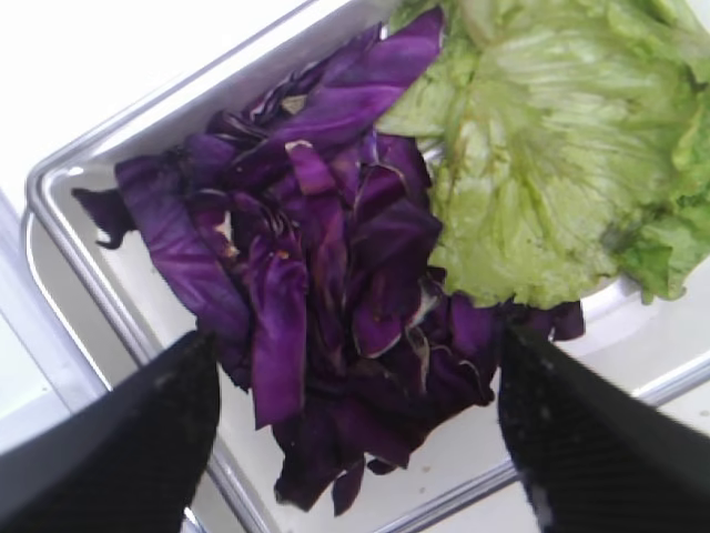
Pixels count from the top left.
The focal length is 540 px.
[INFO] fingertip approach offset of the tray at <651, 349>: 6 centimetres.
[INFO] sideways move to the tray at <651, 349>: Right 10 centimetres.
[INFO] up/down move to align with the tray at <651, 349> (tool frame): Down 3 centimetres.
